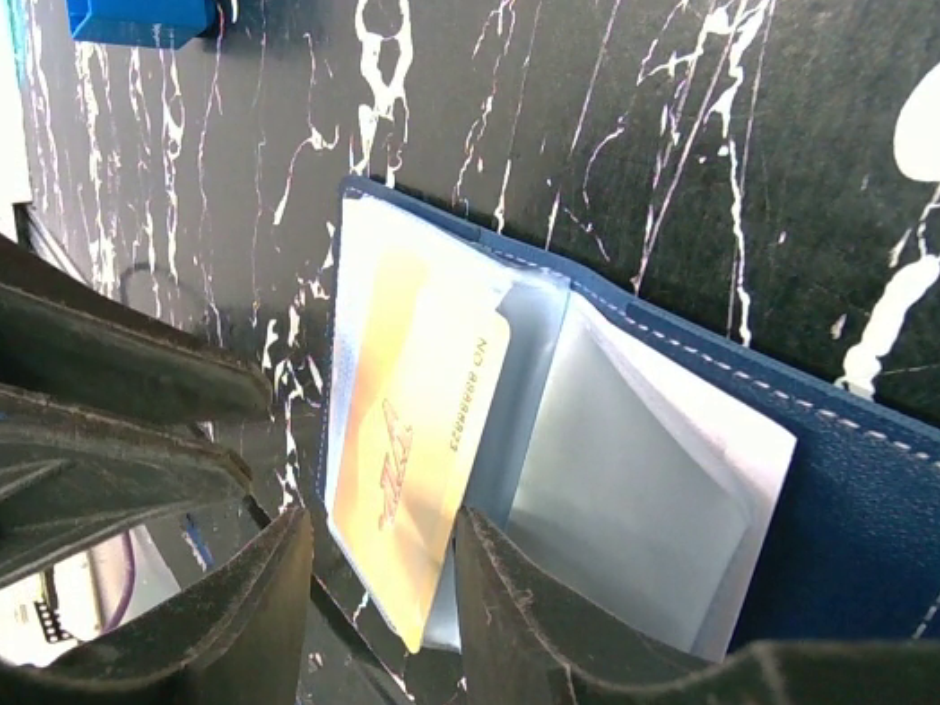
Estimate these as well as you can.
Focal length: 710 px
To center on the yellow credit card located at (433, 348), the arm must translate right.
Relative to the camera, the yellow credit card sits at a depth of 14.7 cm.
